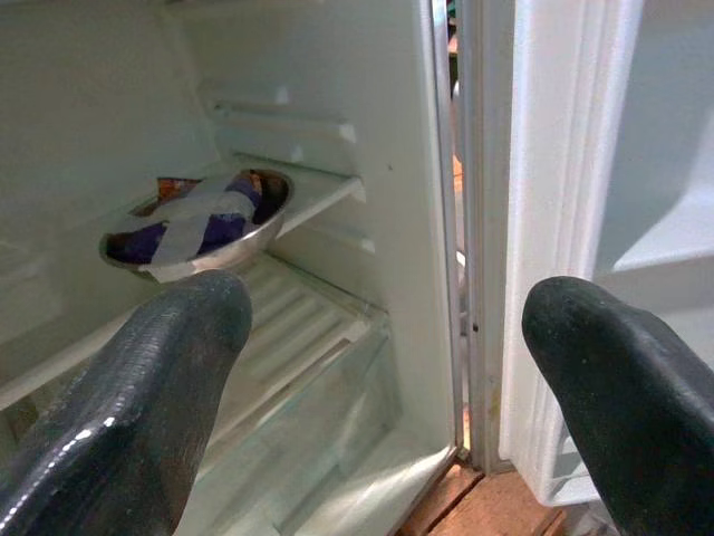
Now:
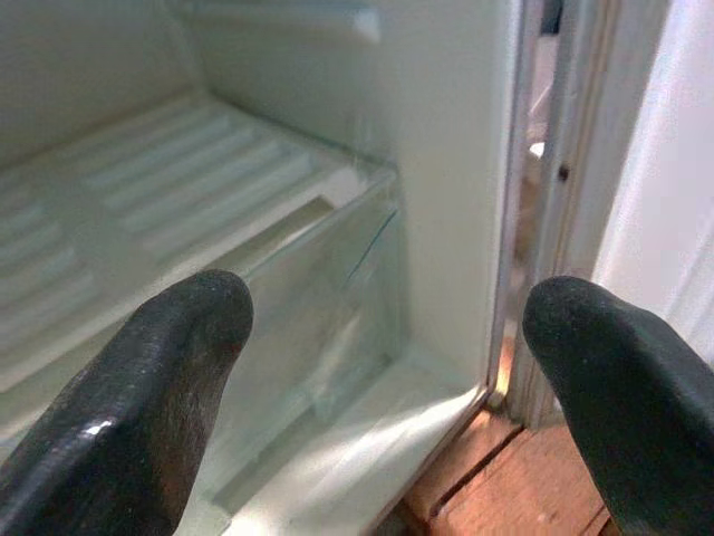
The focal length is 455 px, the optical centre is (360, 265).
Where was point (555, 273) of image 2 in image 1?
[481, 375]
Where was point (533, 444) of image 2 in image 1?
[491, 486]
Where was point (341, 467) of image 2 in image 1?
[358, 506]
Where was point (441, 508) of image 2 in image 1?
[428, 534]
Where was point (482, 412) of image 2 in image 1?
[454, 464]
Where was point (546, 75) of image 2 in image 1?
[458, 285]
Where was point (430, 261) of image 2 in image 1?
[410, 364]
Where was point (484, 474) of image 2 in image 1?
[457, 508]
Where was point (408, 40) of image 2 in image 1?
[390, 258]
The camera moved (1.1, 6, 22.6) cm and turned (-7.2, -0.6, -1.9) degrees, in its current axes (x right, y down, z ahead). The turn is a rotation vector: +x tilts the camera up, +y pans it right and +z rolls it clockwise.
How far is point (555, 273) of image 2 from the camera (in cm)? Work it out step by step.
In image 1: (481, 375)
Lens distortion: small
With the camera's turn undone = (481, 375) rotated by (7.2, 0.6, 1.9) degrees = (481, 320)
Parallax in x = 481 - 555 = -74 px
Pixels from centre = 481 - 360 = 121 px
Depth = (focal length · move right - pixels from centre · move ahead) / parallax = (455 · 1.1 - 121 · 22.6) / (-74) = (500.5 - 2734.6) / (-74) = -2234.1 / (-74) = 30.2 cm
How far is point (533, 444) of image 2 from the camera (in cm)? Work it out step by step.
In image 1: (491, 486)
Lens distortion: small
With the camera's turn undone = (491, 486) rotated by (7.2, 0.6, 1.9) degrees = (483, 424)
Parallax in x = 483 - 533 = -50 px
Pixels from centre = 483 - 360 = 123 px
Depth = (focal length · move right - pixels from centre · move ahead) / parallax = (455 · 1.1 - 123 · 22.6) / (-50) = (500.5 - 2779.8) / (-50) = -2279.3 / (-50) = 45.6 cm
